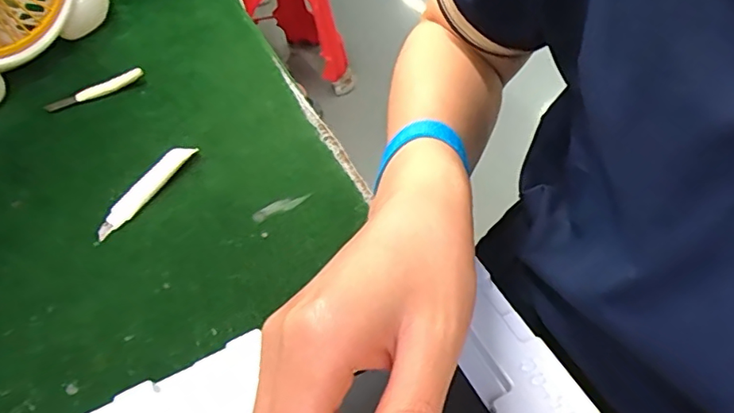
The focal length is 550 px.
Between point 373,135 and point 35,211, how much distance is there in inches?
54.92

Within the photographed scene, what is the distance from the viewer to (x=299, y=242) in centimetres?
35.7

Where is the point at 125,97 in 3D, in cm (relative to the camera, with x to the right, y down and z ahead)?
(-21.0, -9.5, 47.6)

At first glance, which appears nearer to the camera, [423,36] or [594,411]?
[594,411]

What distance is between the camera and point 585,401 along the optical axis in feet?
0.856

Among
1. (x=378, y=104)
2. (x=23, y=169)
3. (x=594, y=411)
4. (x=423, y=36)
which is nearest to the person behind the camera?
(x=594, y=411)

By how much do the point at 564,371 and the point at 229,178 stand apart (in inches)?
10.16

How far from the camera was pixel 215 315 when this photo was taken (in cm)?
32.6

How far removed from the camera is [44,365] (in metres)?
0.317

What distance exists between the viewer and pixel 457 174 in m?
0.237

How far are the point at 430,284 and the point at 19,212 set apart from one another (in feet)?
1.140

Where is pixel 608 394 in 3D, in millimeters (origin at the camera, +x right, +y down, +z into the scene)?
(114, 89, 260)

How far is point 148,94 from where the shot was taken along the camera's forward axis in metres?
0.474

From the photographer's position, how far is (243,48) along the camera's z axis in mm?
505

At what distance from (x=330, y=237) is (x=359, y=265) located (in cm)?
17.0

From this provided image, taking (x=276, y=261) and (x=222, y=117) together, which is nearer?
(x=276, y=261)

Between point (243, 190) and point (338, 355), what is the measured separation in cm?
24.3

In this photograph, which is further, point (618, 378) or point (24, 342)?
point (24, 342)

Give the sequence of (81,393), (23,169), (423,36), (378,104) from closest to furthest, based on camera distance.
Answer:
1. (81,393)
2. (423,36)
3. (23,169)
4. (378,104)

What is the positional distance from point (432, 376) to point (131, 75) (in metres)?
0.421

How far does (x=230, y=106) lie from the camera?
458 millimetres

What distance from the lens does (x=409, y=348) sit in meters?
0.178

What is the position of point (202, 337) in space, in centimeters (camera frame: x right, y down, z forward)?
(-9.5, 7.6, 31.8)
